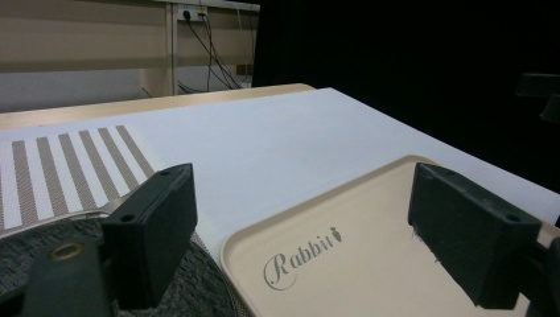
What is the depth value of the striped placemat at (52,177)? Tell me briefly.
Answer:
The striped placemat at (52,177) is at a depth of 301mm.
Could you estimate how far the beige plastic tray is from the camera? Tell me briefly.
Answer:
The z-distance from the camera to the beige plastic tray is 290mm.
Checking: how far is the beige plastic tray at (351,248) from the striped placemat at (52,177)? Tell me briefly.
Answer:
The beige plastic tray at (351,248) and the striped placemat at (52,177) are 323mm apart.
